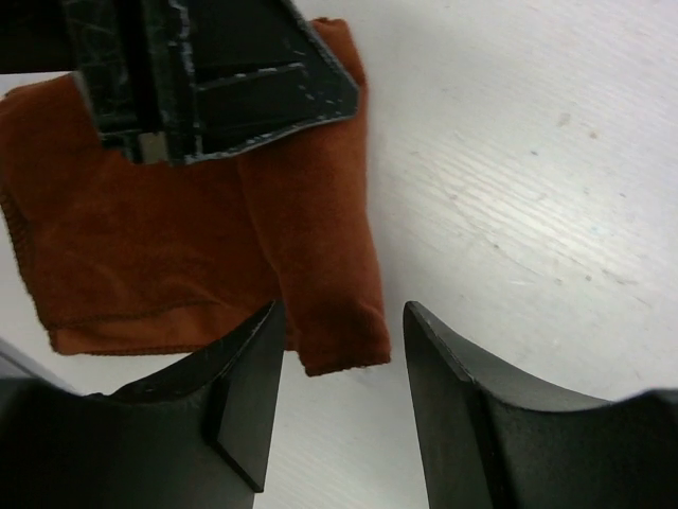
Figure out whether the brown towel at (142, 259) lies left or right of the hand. left
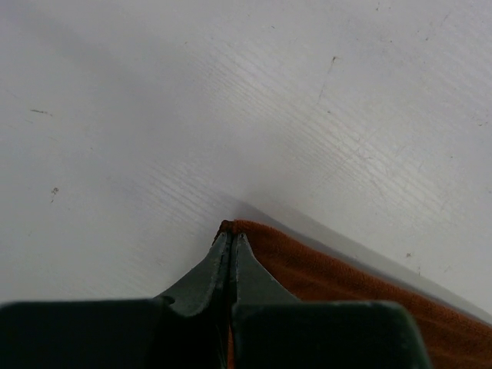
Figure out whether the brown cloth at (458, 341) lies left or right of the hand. right
